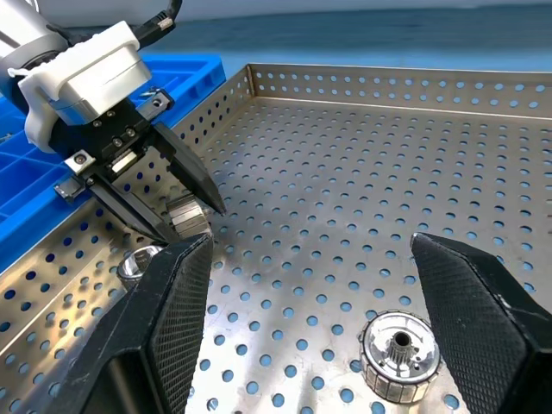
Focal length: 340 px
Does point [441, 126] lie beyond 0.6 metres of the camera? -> No
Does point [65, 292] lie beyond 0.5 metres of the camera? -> No
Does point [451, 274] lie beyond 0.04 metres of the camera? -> Yes
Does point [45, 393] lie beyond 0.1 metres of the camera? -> Yes
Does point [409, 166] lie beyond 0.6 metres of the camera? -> No
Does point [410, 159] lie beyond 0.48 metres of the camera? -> No
